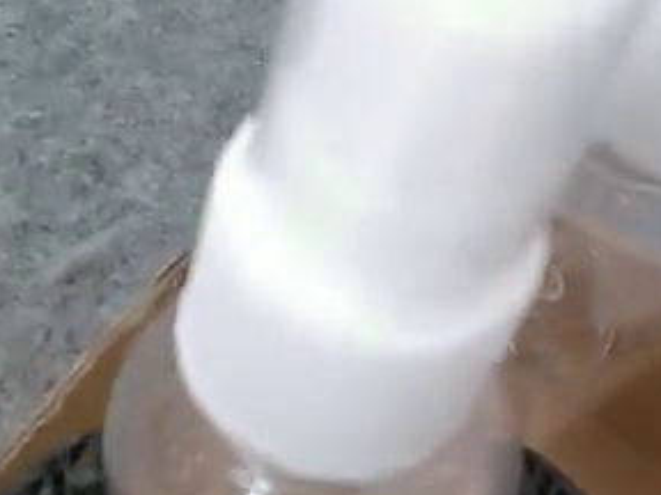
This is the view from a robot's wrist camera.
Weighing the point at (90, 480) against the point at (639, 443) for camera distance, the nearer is the point at (90, 480).
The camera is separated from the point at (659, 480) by 24.5 centimeters.
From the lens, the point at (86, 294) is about 24.5 centimeters away.
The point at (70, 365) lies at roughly 23.5 centimeters from the camera.
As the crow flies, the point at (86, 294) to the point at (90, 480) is 13.7 centimeters.
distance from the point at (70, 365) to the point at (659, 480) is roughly 14.1 centimeters
